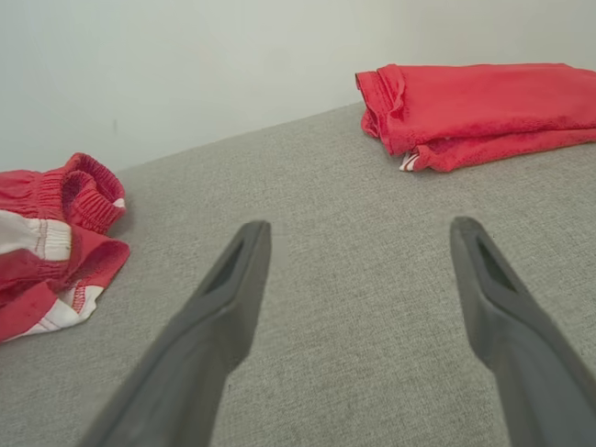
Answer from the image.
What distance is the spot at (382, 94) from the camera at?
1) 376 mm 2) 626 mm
1
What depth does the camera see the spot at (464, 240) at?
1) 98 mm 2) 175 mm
1
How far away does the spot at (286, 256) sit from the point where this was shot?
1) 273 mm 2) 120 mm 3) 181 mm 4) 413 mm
1
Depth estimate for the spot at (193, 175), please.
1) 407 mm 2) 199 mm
1
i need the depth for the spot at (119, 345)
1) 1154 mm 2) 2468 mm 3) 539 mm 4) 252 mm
4
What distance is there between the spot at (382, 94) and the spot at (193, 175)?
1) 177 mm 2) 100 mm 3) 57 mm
1
